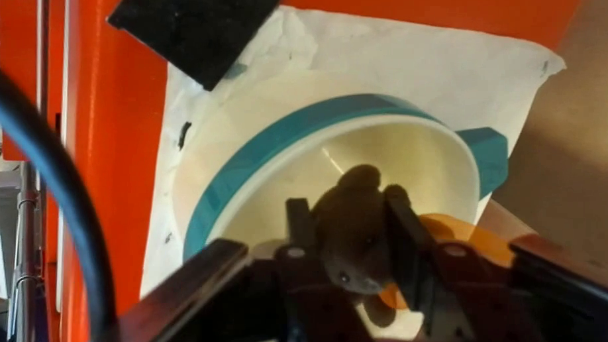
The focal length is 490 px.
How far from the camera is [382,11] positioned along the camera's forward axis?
210mm

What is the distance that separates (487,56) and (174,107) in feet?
0.503

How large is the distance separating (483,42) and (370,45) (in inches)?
2.53

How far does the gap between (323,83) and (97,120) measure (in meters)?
0.092

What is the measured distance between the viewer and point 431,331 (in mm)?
107

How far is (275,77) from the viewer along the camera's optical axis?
0.200 metres

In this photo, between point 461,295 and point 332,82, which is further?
point 332,82

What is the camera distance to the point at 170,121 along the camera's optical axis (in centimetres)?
19.5

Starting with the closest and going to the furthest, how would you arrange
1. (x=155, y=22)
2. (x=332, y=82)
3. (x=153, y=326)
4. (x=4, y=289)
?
(x=153, y=326), (x=155, y=22), (x=332, y=82), (x=4, y=289)

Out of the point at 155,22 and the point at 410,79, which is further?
the point at 410,79

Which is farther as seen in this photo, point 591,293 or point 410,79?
point 410,79

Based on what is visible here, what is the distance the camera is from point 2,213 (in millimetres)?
973

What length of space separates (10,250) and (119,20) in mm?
1066

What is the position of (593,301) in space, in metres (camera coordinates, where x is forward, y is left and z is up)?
(0.106, -0.060, -0.027)

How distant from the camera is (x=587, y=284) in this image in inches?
4.39

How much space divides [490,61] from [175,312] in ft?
0.686

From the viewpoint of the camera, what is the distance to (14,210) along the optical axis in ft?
3.218

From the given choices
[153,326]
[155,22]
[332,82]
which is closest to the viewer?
[153,326]

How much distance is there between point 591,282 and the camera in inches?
4.29

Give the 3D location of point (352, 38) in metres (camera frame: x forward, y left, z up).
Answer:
(0.208, -0.020, 0.056)

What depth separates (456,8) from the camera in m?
0.225

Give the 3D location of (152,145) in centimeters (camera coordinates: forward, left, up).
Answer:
(19.8, 6.3, 1.1)

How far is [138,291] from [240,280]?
0.451ft
